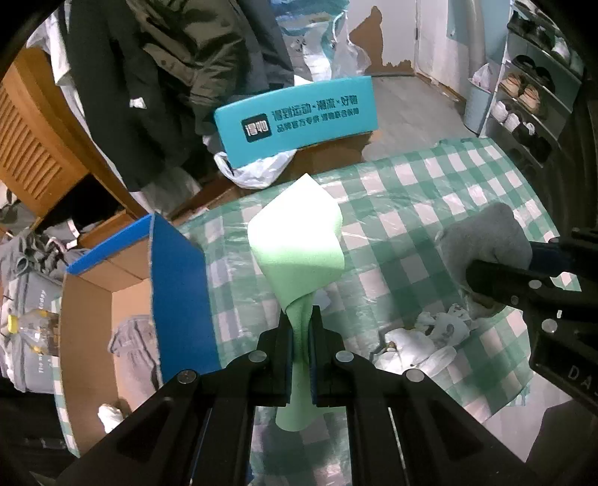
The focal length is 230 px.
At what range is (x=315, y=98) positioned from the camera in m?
0.380

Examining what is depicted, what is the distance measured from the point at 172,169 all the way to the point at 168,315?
65.9cm

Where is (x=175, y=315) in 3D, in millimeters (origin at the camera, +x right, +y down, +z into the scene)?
(-112, 58, 183)

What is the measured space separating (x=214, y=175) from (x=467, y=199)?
761mm

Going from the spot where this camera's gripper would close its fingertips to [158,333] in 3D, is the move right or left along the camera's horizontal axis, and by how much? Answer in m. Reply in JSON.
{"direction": "left", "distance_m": 0.109}

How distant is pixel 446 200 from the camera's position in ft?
0.967

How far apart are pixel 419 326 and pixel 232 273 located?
225mm

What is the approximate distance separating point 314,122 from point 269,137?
0.323 feet

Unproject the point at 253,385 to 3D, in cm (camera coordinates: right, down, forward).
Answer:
(-1.5, 4.6, 6.8)

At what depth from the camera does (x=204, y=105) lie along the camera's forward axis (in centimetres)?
33.5

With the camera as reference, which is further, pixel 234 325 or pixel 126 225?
pixel 126 225

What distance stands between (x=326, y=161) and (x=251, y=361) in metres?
0.524

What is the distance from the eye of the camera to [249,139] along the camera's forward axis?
0.408 metres

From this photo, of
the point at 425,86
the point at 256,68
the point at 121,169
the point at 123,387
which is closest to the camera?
the point at 123,387

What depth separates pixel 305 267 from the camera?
0.114m

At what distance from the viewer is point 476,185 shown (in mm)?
292

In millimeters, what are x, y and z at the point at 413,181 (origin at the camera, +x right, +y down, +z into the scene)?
(177, -108, 309)

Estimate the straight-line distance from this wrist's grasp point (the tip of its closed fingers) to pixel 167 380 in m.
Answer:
0.115

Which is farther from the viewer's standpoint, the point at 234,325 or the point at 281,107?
the point at 281,107

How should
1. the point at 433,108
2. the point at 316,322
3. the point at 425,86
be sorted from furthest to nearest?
the point at 425,86
the point at 433,108
the point at 316,322

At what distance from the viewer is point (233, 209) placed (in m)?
0.315

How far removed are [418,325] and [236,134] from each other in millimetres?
437

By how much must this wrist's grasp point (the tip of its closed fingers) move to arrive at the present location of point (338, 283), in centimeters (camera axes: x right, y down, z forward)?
(4.9, 0.3, 13.8)

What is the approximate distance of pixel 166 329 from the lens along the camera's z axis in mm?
160

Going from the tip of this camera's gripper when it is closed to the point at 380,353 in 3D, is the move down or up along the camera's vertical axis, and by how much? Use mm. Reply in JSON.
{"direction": "down", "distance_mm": 71}

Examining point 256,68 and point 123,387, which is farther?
point 256,68

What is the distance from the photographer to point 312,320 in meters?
0.103
